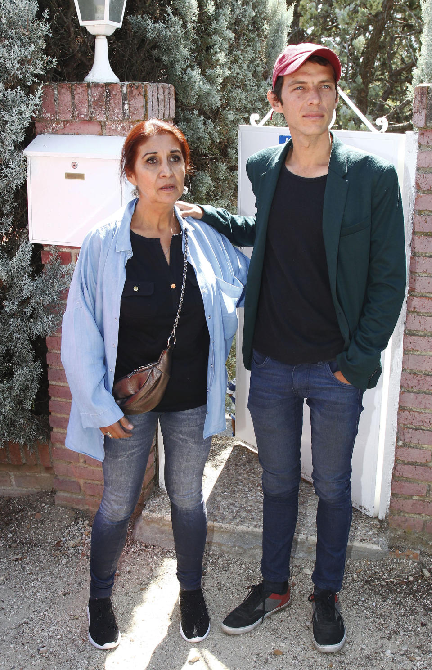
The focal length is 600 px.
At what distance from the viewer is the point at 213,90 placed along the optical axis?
400 cm

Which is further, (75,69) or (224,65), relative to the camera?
(224,65)

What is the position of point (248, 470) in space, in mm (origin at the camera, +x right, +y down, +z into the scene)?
(201, 839, 3711)

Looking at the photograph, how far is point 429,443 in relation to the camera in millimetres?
2932

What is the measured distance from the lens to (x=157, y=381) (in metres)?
2.16

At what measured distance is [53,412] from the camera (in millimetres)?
3303

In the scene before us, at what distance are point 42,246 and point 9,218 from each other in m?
0.25

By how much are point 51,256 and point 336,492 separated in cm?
179

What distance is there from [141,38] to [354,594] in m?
3.20

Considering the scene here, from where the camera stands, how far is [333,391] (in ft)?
7.39

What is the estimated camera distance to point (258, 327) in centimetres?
237

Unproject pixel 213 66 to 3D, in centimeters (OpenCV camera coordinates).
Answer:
(-2, -188, 420)

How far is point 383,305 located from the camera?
2125 mm

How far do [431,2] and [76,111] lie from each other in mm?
3281

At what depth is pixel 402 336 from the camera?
9.37ft

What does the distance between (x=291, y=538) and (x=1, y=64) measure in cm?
246

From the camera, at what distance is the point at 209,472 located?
368 cm

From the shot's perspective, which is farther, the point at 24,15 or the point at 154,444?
the point at 154,444

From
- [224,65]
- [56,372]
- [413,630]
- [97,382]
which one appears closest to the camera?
[97,382]

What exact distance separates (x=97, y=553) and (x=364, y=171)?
179 centimetres

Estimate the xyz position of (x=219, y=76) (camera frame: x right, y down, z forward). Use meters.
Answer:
(0.02, -1.80, 4.20)

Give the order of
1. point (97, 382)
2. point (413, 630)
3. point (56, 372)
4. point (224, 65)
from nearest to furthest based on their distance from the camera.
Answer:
point (97, 382)
point (413, 630)
point (56, 372)
point (224, 65)

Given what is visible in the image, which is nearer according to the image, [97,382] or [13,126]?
[97,382]
